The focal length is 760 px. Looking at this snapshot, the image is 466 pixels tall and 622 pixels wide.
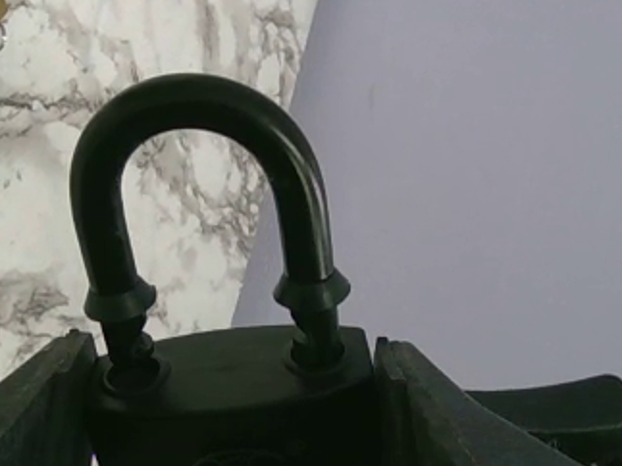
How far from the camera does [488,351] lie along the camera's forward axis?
2.326 ft

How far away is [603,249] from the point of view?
69.7 centimetres

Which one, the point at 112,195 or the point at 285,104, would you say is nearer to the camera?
the point at 112,195

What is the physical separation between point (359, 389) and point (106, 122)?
6.1 cm

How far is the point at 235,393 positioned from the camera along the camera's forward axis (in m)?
0.13

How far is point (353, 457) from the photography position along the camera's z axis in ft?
0.44

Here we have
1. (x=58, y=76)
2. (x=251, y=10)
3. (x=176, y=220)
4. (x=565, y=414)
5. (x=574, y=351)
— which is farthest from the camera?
(x=574, y=351)

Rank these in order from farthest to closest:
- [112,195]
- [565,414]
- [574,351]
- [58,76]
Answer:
[574,351], [58,76], [565,414], [112,195]

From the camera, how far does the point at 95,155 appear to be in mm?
117

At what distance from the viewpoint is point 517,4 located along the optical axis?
2.468 feet

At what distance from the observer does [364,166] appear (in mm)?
765

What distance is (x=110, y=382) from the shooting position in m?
0.13

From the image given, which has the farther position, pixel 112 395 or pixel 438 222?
pixel 438 222

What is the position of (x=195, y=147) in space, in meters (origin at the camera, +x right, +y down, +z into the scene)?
(-0.090, -0.066, 0.584)

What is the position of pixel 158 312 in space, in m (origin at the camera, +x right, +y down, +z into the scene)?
(-0.120, 0.063, 0.587)

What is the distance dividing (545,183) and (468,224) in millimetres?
79

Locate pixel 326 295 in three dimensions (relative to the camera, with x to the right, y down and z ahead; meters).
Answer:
(0.002, 0.010, 0.125)

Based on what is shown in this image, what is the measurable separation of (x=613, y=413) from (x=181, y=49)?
0.41m

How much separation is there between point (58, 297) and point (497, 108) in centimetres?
46.9

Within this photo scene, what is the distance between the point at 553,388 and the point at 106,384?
12.6 cm

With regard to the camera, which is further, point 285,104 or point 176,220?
point 285,104

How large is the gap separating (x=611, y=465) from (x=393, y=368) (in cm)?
10.0

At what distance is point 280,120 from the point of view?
0.376 ft
